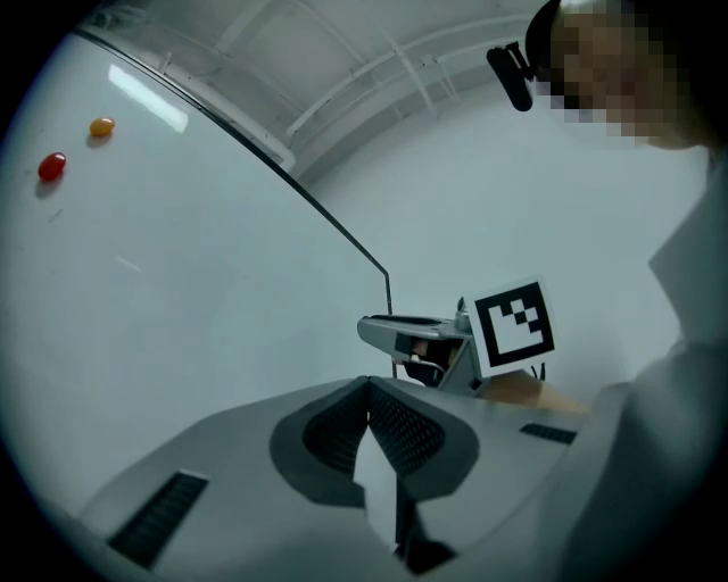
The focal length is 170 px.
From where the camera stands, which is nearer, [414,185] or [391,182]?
[414,185]

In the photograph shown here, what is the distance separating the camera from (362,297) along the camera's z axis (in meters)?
0.355

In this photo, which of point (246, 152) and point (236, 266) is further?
point (246, 152)

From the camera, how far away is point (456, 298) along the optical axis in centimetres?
43.4

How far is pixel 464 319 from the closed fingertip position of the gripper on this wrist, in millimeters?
86

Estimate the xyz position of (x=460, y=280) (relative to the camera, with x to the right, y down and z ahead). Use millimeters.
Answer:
(266, -31, 447)

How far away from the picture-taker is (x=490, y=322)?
105 millimetres

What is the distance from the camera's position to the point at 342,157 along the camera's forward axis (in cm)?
154.5

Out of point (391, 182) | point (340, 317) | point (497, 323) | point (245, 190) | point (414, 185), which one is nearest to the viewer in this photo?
point (497, 323)

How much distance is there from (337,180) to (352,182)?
299mm

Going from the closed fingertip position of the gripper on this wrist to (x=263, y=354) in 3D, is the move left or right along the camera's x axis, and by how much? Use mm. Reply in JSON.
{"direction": "left", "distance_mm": 112}

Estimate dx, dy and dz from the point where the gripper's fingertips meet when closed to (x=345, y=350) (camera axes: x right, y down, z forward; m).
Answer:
(-0.040, 0.042, 0.154)

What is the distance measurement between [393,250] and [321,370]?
1.720 ft

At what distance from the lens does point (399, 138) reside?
1046 millimetres

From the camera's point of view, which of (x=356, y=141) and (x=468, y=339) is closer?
(x=468, y=339)

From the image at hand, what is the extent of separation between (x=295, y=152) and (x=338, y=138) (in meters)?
0.453

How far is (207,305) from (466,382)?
227 mm

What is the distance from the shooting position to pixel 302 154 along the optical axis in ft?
4.533

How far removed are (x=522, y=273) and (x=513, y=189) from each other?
0.335 meters

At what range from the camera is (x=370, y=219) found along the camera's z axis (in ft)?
2.627

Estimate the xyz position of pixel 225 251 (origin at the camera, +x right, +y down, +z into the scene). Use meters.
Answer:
(-0.142, -0.040, 0.145)

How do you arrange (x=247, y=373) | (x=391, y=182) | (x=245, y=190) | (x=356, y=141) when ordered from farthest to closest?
(x=356, y=141) > (x=391, y=182) > (x=245, y=190) > (x=247, y=373)

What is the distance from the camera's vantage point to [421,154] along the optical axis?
31.61 inches

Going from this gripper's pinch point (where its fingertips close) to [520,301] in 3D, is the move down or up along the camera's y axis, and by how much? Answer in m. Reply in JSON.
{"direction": "up", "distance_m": 0.046}

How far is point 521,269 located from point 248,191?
58.8 centimetres

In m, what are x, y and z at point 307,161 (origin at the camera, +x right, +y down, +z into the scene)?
(-0.590, -1.327, 1.464)

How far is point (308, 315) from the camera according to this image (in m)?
0.221
